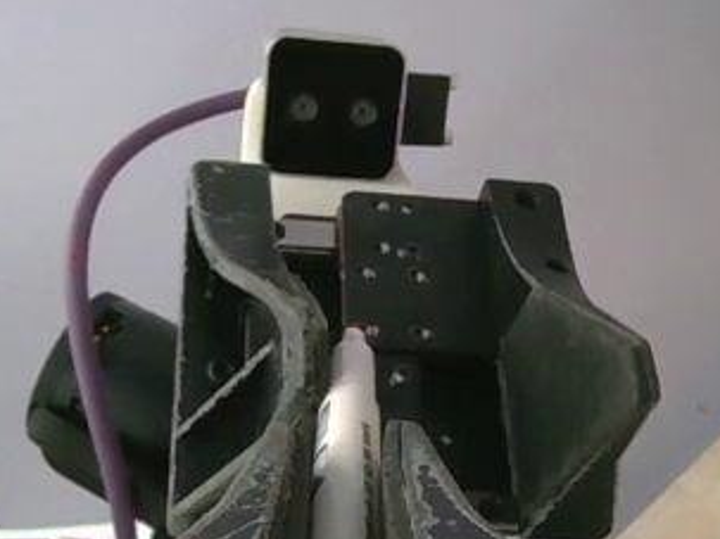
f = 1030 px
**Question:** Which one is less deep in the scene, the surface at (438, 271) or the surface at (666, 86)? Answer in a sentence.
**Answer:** For the surface at (438, 271) versus the surface at (666, 86), closer to the camera is the surface at (438, 271).

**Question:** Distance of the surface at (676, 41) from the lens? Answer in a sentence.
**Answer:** The distance from the camera to the surface at (676, 41) is 0.707 meters.

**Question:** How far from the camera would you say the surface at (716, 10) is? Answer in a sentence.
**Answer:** The z-distance from the camera to the surface at (716, 10) is 0.703 meters.

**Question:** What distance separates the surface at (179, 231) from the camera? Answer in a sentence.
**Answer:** In camera coordinates, the surface at (179, 231) has a depth of 0.703 meters.

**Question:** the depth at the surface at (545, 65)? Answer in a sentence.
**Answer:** From the lens, the surface at (545, 65) is about 0.705 meters away.

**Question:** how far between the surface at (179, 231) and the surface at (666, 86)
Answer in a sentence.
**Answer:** Measured in 3D, the distance from the surface at (179, 231) to the surface at (666, 86) is 0.351 meters.

